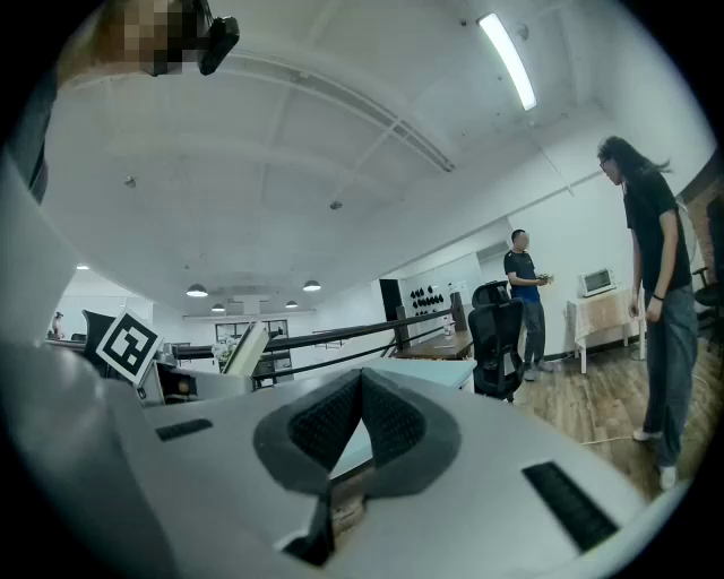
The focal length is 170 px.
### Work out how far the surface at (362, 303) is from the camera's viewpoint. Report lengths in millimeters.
About 5088 mm.

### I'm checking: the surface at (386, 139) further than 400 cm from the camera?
No.

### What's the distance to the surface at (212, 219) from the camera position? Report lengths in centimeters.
About 281.0 cm.

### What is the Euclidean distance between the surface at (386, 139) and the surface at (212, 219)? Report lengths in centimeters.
About 371.3 cm.

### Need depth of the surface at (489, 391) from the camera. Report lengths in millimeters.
About 917 mm.

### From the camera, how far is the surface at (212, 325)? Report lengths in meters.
About 5.269 m.

